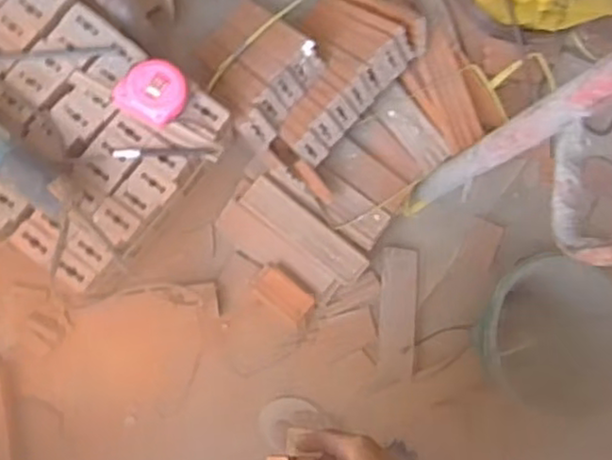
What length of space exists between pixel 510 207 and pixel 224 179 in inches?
21.29

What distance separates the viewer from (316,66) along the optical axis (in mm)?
1137

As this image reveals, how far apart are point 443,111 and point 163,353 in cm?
63.2

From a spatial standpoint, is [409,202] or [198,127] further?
[409,202]

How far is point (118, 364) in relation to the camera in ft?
3.933

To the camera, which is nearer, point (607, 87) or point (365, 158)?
point (607, 87)

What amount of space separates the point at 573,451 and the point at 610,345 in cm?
20.3

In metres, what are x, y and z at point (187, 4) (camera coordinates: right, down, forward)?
(-0.212, -0.408, 1.280)

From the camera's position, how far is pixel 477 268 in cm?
129.5

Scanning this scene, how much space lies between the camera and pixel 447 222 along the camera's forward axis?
128.8 centimetres

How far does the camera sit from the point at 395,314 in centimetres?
123.7

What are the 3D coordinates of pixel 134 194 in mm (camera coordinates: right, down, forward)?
(-246, -51, 1025)

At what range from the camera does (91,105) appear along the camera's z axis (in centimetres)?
102.5

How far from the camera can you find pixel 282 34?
113.5 centimetres

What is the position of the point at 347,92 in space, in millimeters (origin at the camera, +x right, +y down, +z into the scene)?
(69, -218, 1107)

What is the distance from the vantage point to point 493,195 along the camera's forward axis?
1.308 metres

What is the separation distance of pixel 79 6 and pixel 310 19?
0.407m

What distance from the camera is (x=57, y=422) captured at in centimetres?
116.7

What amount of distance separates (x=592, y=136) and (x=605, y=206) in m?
0.141

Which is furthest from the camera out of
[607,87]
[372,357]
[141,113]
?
[372,357]

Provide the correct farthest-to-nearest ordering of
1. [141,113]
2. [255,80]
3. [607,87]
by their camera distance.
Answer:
1. [255,80]
2. [141,113]
3. [607,87]

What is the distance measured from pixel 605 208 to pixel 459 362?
408 mm
